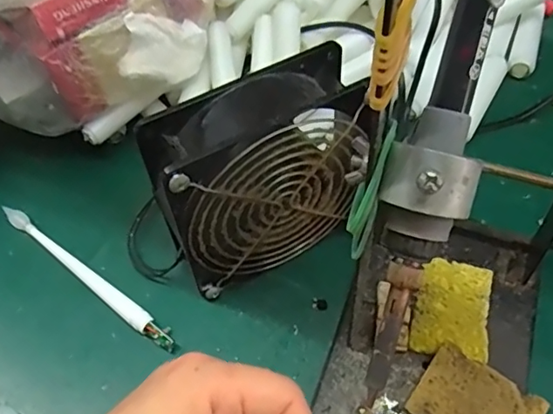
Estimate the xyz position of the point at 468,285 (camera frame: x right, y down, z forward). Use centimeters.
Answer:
(10.9, 4.4, 30.9)

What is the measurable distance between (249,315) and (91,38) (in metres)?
0.19

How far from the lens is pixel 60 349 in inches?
12.45

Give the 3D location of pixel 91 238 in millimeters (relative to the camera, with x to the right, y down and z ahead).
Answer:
(-124, 21, 363)

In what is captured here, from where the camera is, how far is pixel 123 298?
33.1cm

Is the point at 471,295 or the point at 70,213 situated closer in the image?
the point at 471,295

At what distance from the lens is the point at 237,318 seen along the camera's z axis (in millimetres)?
324

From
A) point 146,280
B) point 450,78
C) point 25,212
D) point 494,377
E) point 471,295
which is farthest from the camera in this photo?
point 25,212

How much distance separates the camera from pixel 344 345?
0.30 m

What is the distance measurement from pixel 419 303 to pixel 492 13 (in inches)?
6.77

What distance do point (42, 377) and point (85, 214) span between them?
116mm

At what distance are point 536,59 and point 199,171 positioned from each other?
0.30m

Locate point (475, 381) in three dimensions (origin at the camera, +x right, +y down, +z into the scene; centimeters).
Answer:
(9.9, 8.7, 27.2)

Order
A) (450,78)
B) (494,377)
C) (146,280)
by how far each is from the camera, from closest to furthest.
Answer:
(450,78) < (494,377) < (146,280)

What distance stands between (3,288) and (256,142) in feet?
0.68

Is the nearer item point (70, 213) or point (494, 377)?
point (494, 377)

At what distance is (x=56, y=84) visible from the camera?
1.086 feet

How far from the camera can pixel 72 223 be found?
0.38 metres

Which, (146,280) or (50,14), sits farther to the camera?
(146,280)

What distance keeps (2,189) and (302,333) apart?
0.795ft

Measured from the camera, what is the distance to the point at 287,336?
0.32 m

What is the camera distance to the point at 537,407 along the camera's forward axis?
0.26 m

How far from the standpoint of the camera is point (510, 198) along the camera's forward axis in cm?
36.1
